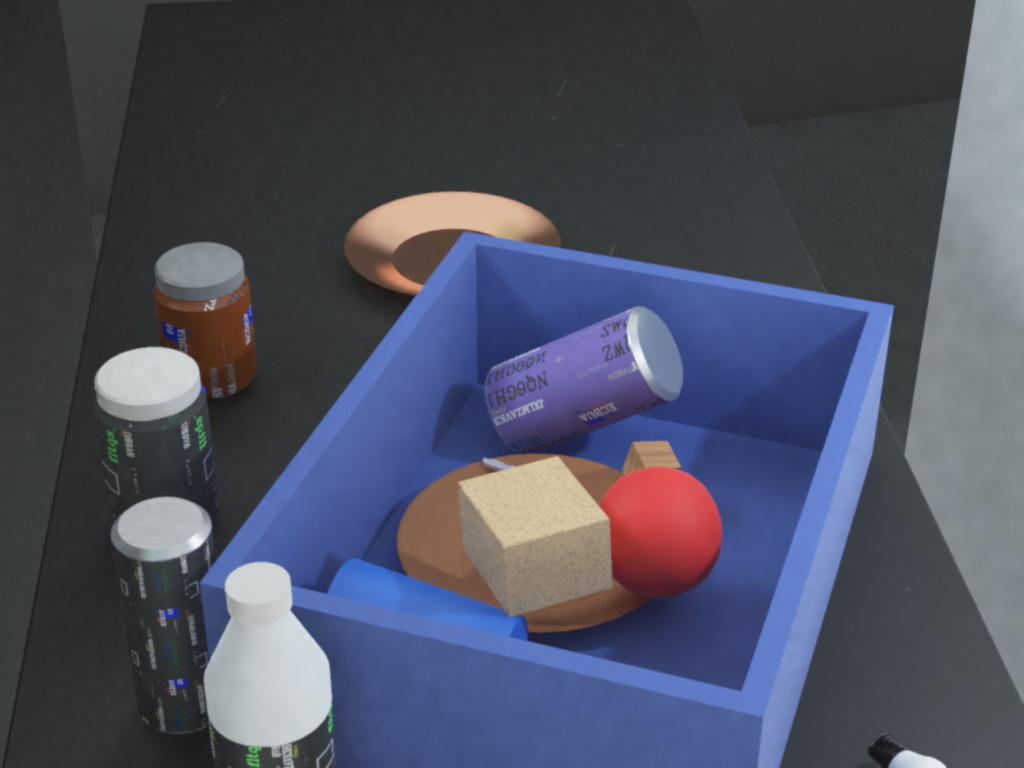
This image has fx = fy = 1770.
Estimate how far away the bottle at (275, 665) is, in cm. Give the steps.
Real span ≈ 5.8 cm
Opposite edges: (205, 671), (327, 662)
Span in the image = √((327 - 205)² + (671 - 662)²) = 122 px
Distance from the camera = focal length × real span / span in the image = 1770 × 5.8 / 122 = 84.1 cm
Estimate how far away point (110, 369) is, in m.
1.10
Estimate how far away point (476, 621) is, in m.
0.98
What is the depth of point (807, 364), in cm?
118.9
